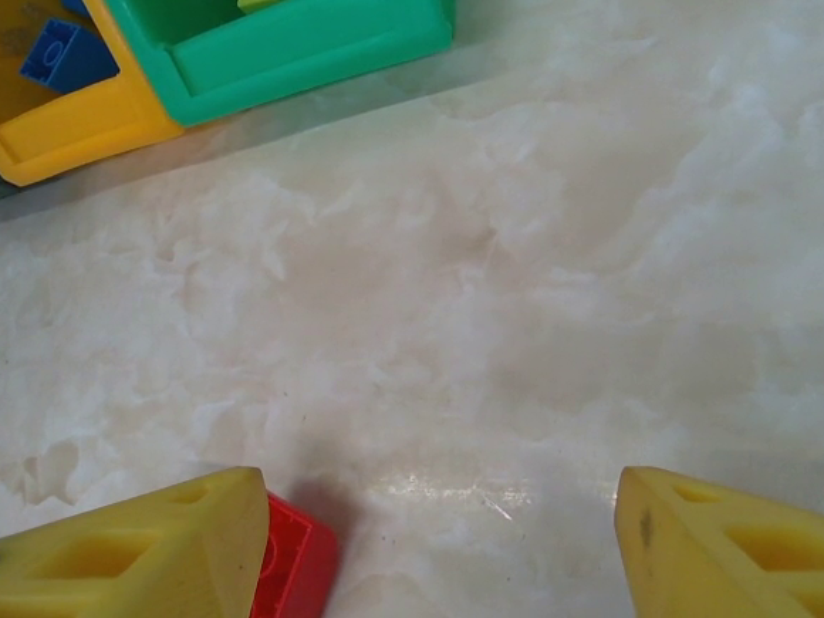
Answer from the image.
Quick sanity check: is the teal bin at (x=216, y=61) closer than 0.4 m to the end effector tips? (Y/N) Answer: Y.
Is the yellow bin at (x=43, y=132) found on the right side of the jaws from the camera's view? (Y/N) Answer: N.
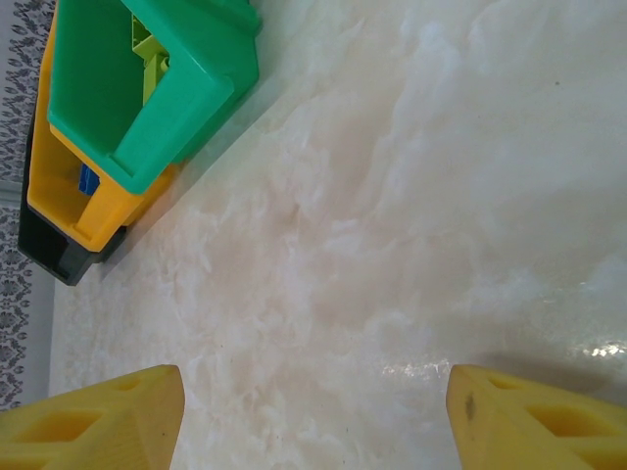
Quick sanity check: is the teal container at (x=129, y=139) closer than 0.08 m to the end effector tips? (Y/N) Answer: N.
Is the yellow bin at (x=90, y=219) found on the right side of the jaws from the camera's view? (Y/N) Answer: N.
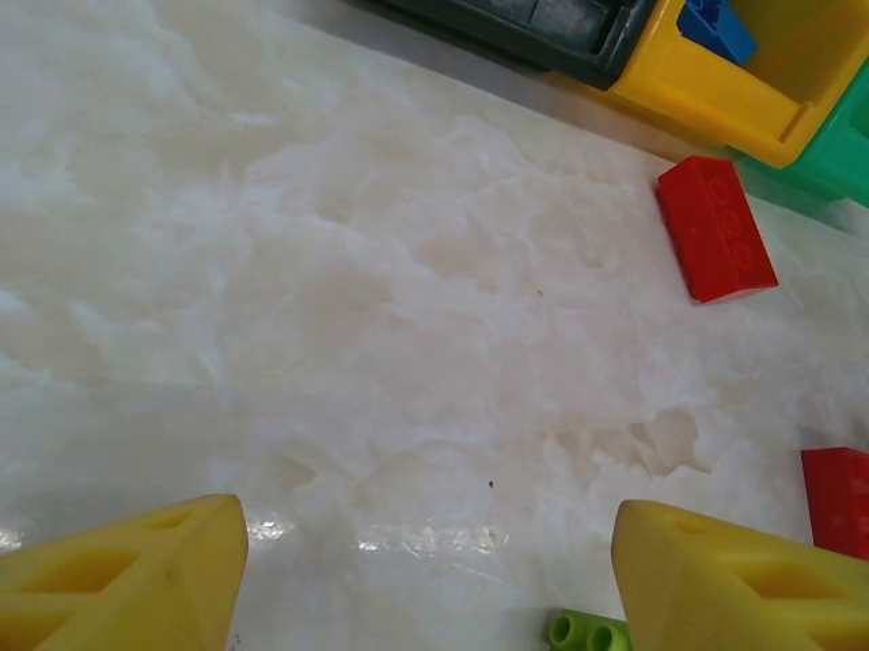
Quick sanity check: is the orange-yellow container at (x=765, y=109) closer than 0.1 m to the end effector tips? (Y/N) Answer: N.
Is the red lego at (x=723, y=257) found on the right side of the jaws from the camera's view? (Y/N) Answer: Y.
